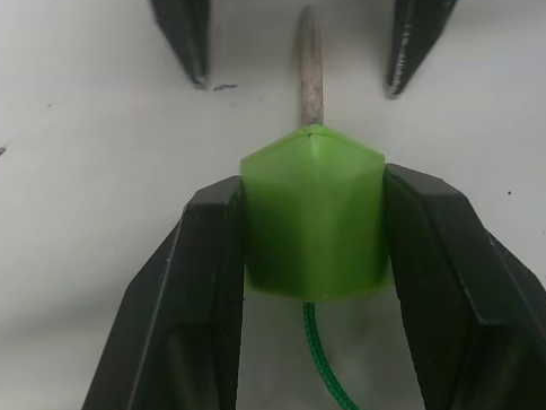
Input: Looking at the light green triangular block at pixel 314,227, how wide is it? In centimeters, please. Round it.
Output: 3
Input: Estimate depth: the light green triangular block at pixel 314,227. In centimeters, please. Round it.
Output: 8
